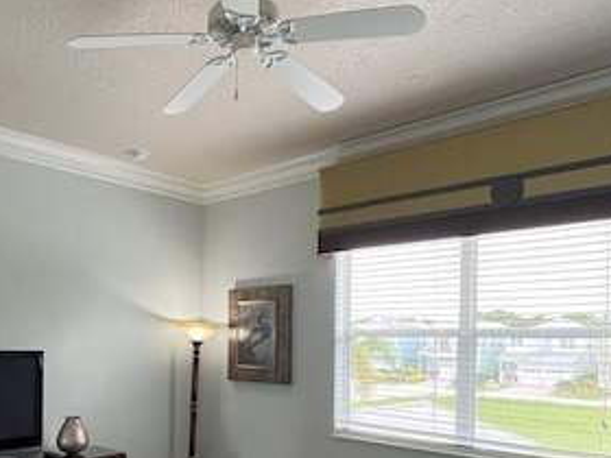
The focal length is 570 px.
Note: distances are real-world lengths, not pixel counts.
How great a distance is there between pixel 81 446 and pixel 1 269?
1.22 meters

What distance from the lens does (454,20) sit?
102 inches

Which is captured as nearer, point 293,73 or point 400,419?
point 293,73

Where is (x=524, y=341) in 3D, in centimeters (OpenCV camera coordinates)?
(113, 62, 312)

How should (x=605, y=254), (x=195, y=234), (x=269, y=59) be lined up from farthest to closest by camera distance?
(x=195, y=234) > (x=605, y=254) > (x=269, y=59)

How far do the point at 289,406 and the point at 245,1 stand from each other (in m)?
2.84

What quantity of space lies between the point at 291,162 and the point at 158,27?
1810 mm

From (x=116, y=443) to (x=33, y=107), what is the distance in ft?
7.58

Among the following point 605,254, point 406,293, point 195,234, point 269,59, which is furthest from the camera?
point 195,234

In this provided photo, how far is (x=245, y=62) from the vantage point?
9.18ft

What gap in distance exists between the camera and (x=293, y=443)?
3.85 m

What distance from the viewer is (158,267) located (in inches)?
173

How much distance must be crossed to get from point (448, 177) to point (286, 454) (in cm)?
211

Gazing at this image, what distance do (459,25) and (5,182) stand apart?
107 inches

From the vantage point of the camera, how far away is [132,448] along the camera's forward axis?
3.96 metres

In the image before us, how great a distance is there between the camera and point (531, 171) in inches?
123

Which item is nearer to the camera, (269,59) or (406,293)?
(269,59)

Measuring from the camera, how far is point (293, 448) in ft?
12.6

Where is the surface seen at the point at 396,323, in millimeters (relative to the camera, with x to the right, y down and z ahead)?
(542, 616, 3608)

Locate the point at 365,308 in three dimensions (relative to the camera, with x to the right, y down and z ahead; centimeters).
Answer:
(37, 54, 375)

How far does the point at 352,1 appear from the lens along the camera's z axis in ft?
7.91

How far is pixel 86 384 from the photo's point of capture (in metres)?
3.75

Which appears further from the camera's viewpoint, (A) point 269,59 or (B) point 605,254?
(B) point 605,254
